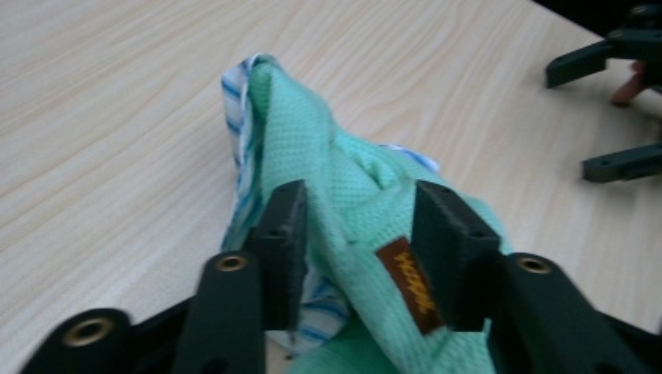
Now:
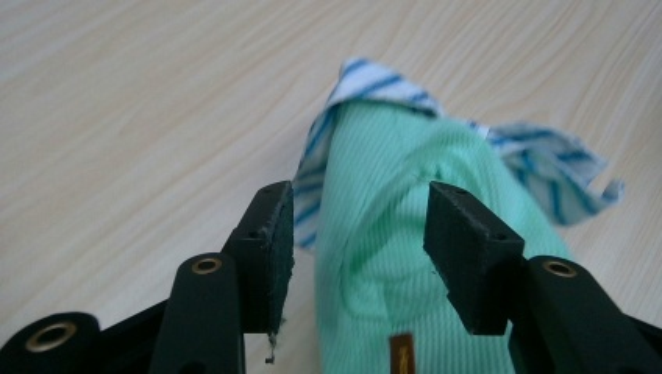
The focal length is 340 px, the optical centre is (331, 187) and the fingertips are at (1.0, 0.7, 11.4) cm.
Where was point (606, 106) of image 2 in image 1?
[469, 105]
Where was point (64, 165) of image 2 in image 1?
out of view
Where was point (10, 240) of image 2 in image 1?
out of view
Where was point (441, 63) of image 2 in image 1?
[323, 63]
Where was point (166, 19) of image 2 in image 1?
[16, 8]
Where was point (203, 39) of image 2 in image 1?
[64, 34]
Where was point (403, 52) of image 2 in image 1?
[286, 53]
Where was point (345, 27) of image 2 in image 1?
[228, 28]
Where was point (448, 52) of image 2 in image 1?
[331, 54]
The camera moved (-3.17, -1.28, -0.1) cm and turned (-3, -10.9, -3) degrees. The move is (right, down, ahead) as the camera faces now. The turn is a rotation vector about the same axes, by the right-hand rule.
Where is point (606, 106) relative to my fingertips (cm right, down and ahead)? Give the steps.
In image 1: (469, 105)
Lens distortion: small
With the camera's turn undone = (469, 105) rotated by (3, 10.9, 3) degrees = (560, 86)
Shift in x = 560 − 606 = -46 px
Pixels from centre = 560 − 331 = 229 px
Depth = (focal length × move right − pixels from centre × move ahead) ÷ shift = (340 × (-3.17) − 229 × (-0.1)) ÷ (-46) = (-1077.8 − (-22.9)) ÷ (-46) = -1054.9 ÷ (-46) = 22.9 cm
Right of the camera ≈ 18.8 cm
Down from the camera ≈ -5.5 cm
Offset = (right, down, depth) − fingertips = (18.8, -5.5, 22.9) − (1.0, 0.7, 11.4) = (17.8, -6.2, 11.5) cm
Would the fingertips close on that exact spot? no
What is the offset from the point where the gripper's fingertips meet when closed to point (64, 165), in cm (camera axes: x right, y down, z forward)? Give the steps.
In image 1: out of view, so can't triangulate
Estimated depth ≈ 19.6 cm
Right of the camera = (x − centre x) × depth ÷ focal length = (64 − 331) × 19.6 ÷ 340 = -15.4 cm
Down from the camera = (y − centre y) × depth ÷ focal length = (165 − 187) × 19.6 ÷ 340 = -1.3 cm
Offset = (right, down, depth) − fingertips = (-15.4, -1.3, 19.6) − (1.0, 0.7, 11.4) = (-16.4, -2.0, 8.2) cm
Would the fingertips close on that exact spot? no
